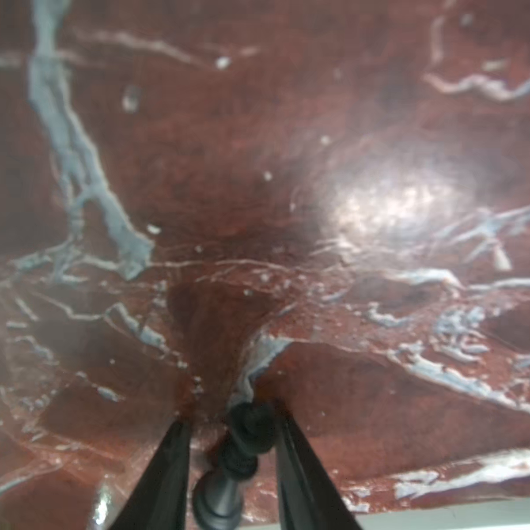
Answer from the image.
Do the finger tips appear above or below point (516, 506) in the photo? Above.
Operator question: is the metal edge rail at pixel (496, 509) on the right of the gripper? Yes.
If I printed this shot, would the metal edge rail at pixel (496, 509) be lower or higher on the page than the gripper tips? Lower.
